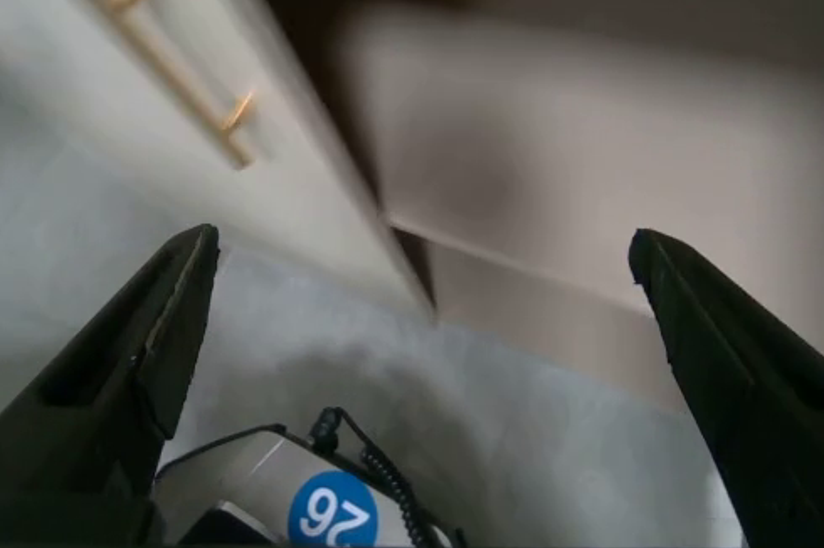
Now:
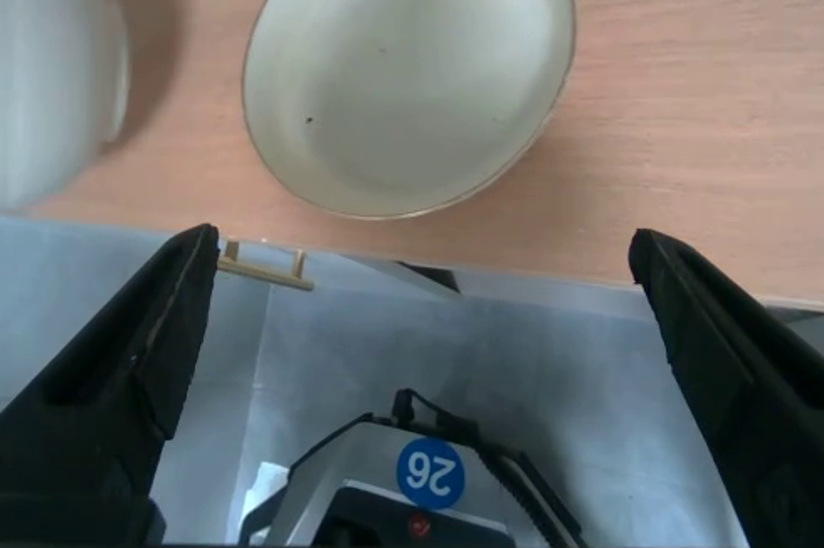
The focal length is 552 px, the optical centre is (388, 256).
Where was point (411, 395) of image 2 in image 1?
[340, 417]
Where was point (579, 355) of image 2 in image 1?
[555, 435]
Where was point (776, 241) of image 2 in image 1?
out of view
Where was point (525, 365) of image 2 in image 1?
[487, 430]
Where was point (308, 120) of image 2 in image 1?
out of view
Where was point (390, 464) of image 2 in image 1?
[286, 496]
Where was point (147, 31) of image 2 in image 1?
out of view
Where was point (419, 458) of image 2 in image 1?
[325, 497]
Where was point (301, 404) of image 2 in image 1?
[212, 404]
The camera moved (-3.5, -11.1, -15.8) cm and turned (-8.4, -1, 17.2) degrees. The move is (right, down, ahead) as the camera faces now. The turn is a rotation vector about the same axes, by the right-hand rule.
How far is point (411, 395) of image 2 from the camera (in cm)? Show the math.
In image 1: (340, 417)
Lens distortion: small
Corrected for the turn = (340, 417) rotated by (8.4, 1, -17.2) degrees = (387, 339)
Parallax in y = 339 − 395 = -56 px
Pixels from centre = 339 − 256 = 83 px
Depth = (focal length × move down − pixels from centre × move ahead) ÷ parallax = (552 × (-11.1) − 83 × (-15.8)) ÷ (-56) = (-6127.2 − (-1311.4)) ÷ (-56) = -4815.8 ÷ (-56) = 86.0 cm
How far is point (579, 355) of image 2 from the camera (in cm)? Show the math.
In image 1: (555, 435)
Lens distortion: small
Corrected for the turn = (555, 435) rotated by (8.4, 1, -17.2) degrees = (593, 294)
Parallax in y = 294 − 355 = -61 px
Pixels from centre = 294 − 256 = 38 px
Depth = (focal length × move down − pixels from centre × move ahead) ÷ parallax = (552 × (-11.1) − 38 × (-15.8)) ÷ (-61) = (-6127.2 − (-600.4)) ÷ (-61) = -5526.8 ÷ (-61) = 90.6 cm
